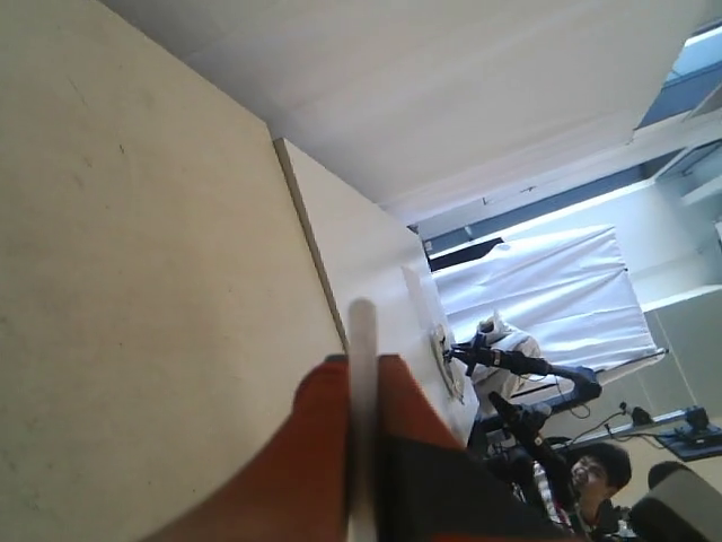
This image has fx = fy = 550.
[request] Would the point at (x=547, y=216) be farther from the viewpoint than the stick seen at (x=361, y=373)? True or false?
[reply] True.
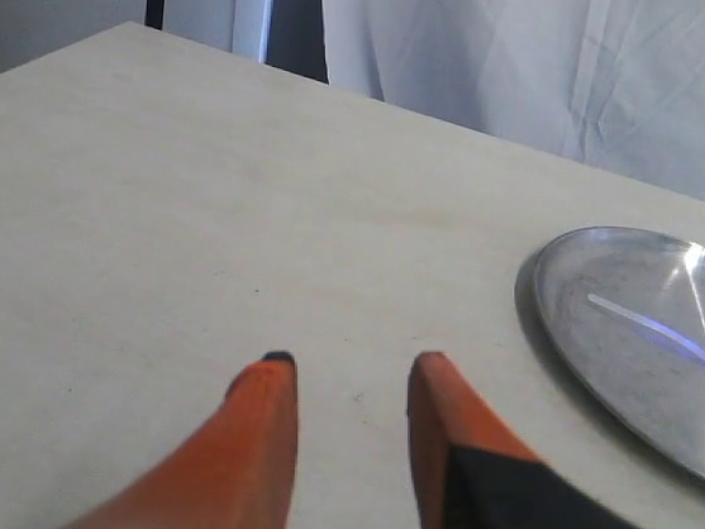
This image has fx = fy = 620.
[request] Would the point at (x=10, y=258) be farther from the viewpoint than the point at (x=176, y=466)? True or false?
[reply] True.
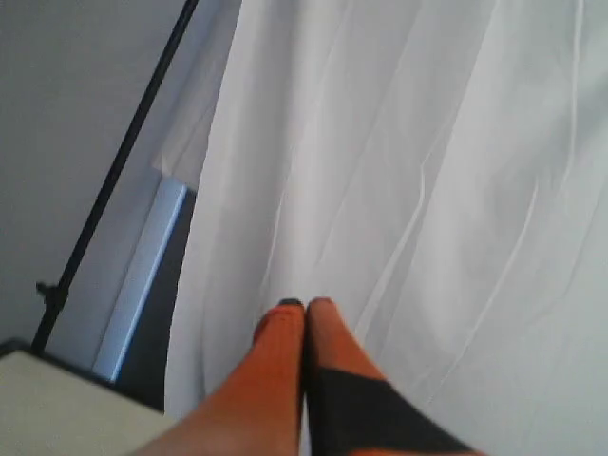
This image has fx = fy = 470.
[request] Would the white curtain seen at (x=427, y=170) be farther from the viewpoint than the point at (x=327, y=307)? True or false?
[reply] True.
